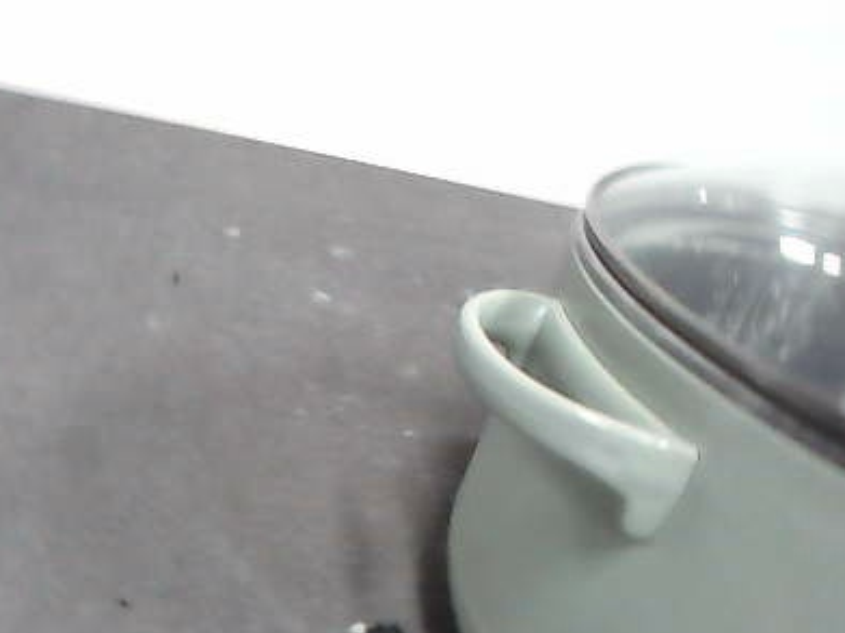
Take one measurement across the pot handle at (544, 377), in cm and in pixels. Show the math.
Actual size: about 7.0 cm
Edges: (469, 299), (669, 508)
Apparent size = sqrt((669 - 469)^2 + (508 - 299)^2) = 289 px
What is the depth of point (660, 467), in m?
0.208
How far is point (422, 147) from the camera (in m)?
0.752
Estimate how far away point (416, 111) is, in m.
0.735
